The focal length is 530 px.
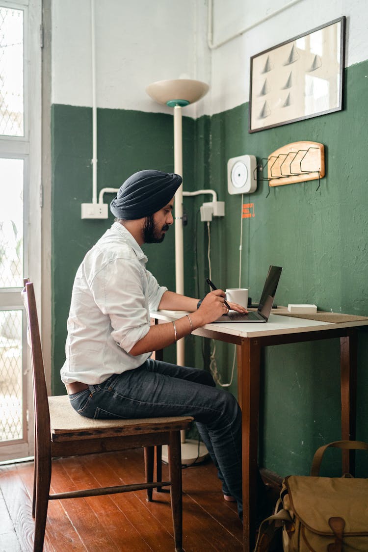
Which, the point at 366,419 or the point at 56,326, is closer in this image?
the point at 366,419

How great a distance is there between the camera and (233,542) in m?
1.91

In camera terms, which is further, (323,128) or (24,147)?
(24,147)

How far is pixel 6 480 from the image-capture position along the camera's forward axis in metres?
2.46

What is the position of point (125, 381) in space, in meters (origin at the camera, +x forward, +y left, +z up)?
(1.77, 0.20, -0.35)

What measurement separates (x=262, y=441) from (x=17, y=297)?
4.70 feet

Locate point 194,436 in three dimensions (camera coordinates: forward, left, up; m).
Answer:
(2.99, -0.06, -0.91)

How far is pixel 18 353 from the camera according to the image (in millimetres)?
2742

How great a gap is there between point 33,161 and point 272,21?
135 centimetres

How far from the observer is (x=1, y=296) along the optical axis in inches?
105

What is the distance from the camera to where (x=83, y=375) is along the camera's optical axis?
1.75m

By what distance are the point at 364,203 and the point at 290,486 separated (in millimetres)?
1079

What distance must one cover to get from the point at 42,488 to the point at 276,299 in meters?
1.32

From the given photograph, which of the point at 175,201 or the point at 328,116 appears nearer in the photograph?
the point at 328,116

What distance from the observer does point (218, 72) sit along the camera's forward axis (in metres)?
2.90

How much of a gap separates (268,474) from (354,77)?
70.9 inches

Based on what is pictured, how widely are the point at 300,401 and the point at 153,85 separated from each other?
66.1 inches

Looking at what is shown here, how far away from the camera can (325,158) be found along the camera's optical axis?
2.20 meters

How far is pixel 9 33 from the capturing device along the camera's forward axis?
2646 millimetres

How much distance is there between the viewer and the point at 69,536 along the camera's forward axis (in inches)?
76.4

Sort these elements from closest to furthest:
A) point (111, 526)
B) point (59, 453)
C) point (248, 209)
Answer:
point (59, 453), point (111, 526), point (248, 209)

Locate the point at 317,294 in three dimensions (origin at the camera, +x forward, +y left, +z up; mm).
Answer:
(2260, -574, -80)

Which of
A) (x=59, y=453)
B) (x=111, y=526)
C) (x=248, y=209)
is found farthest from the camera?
(x=248, y=209)
